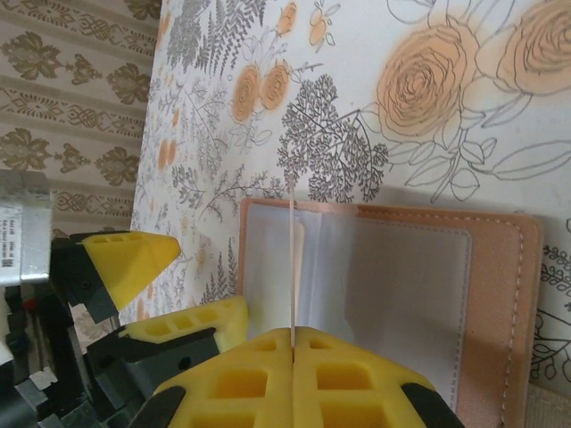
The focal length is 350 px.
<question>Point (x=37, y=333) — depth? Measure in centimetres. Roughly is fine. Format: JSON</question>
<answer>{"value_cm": 16}</answer>
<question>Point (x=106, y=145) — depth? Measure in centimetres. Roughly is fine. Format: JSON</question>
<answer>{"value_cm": 59}</answer>
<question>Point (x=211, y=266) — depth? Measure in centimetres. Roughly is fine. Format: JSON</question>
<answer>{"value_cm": 26}</answer>
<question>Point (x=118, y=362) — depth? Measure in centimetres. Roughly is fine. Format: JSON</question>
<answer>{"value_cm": 13}</answer>
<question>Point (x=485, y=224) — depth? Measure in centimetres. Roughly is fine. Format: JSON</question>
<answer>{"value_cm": 9}</answer>
